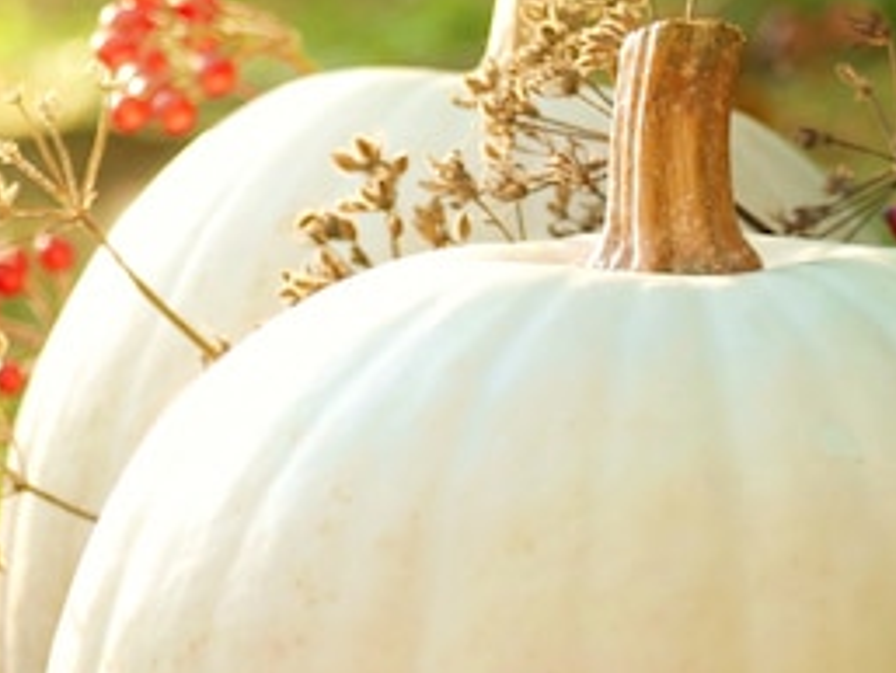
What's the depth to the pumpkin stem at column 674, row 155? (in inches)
29.4 in

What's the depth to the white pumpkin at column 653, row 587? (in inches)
26.2 in

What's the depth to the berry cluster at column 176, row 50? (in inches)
38.9 in

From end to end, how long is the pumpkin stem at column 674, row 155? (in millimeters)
49 mm

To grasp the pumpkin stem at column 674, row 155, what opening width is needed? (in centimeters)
2.3 cm

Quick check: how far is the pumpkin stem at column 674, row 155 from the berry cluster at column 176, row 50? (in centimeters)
28.3 cm

